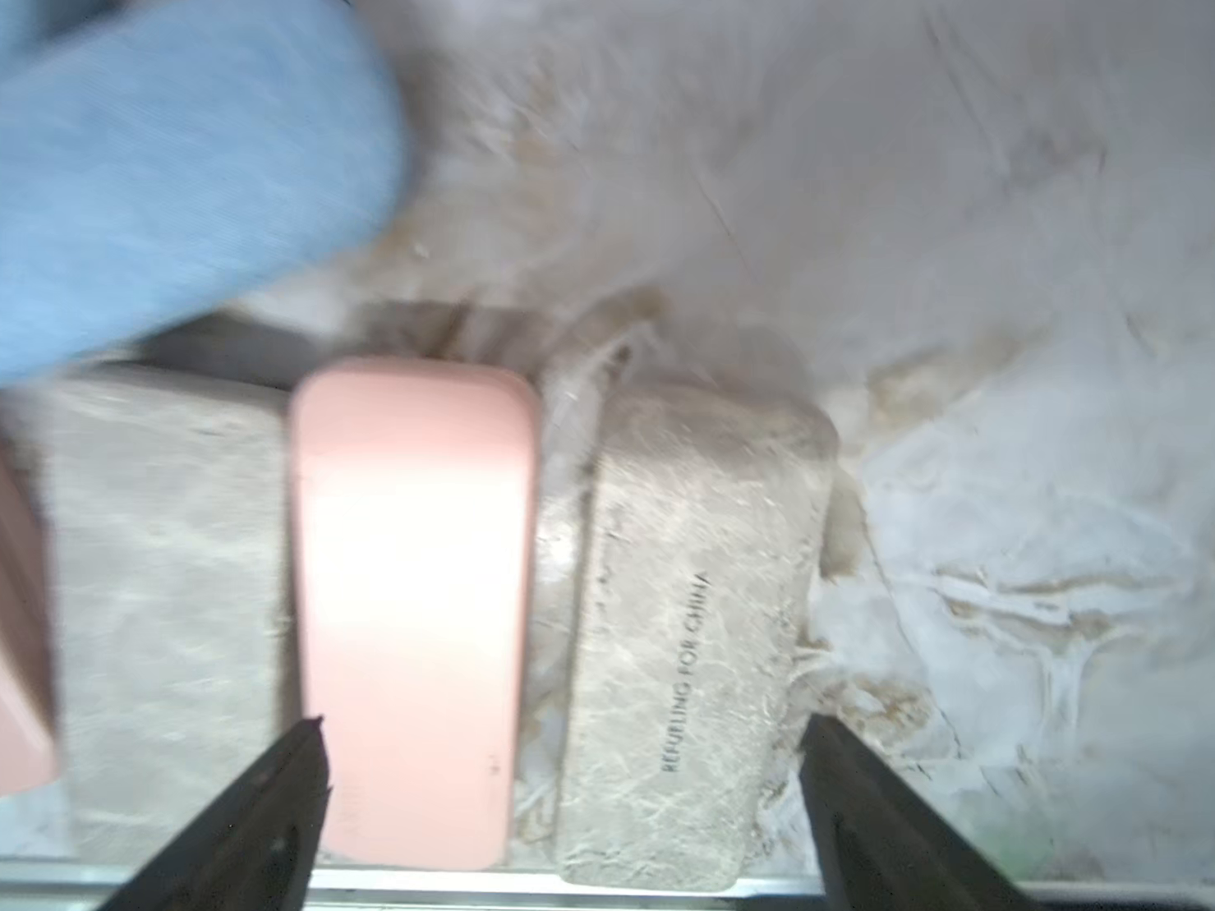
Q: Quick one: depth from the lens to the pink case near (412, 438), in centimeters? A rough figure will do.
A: ~15 cm
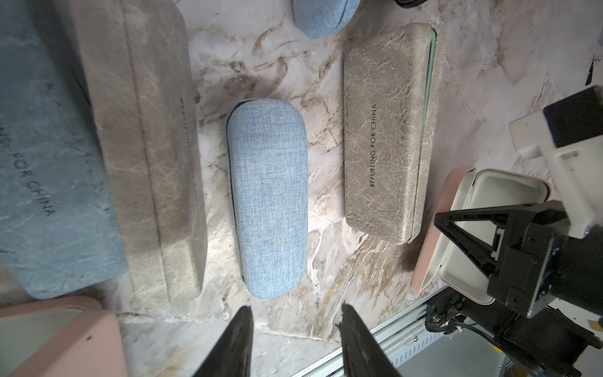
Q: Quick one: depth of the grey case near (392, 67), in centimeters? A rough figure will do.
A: ~16 cm
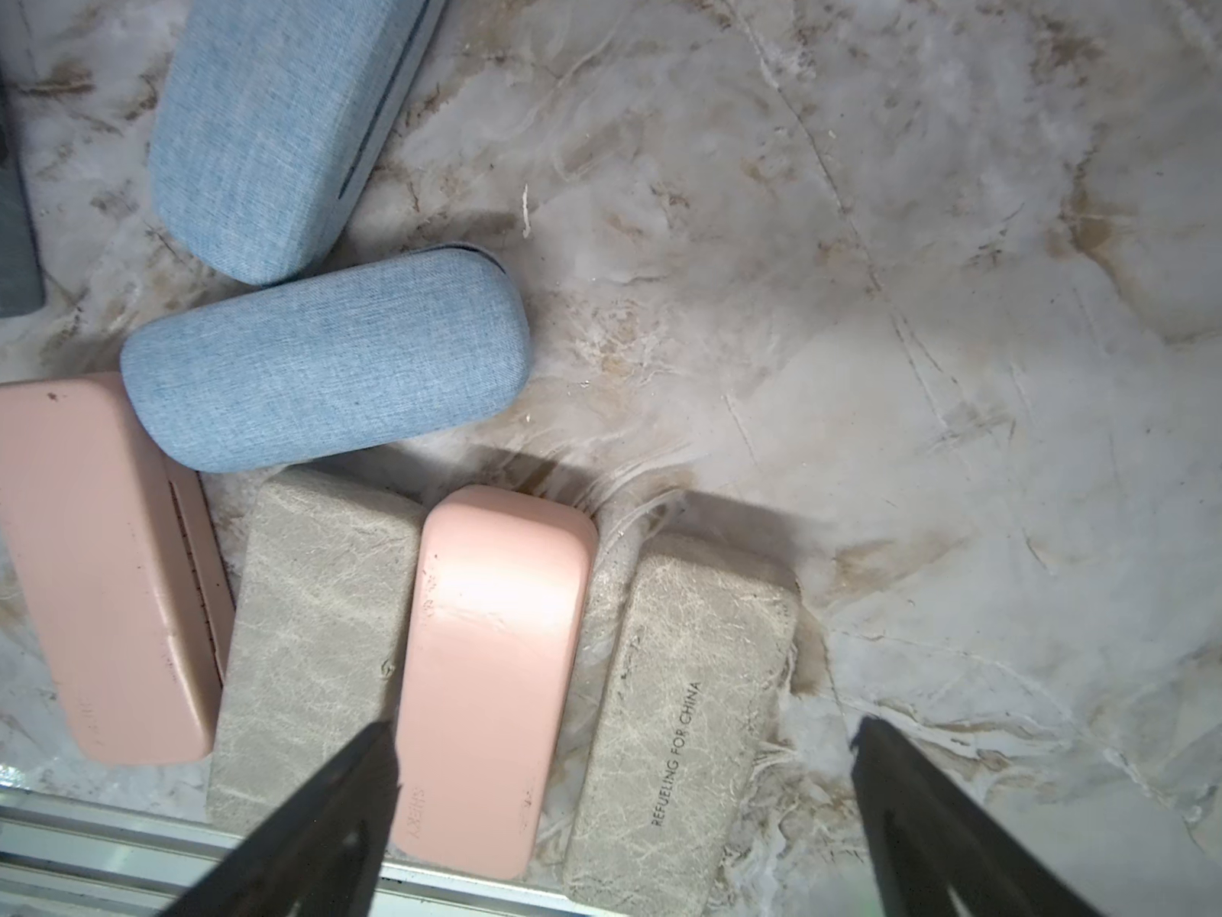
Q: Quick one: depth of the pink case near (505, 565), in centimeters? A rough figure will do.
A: ~20 cm
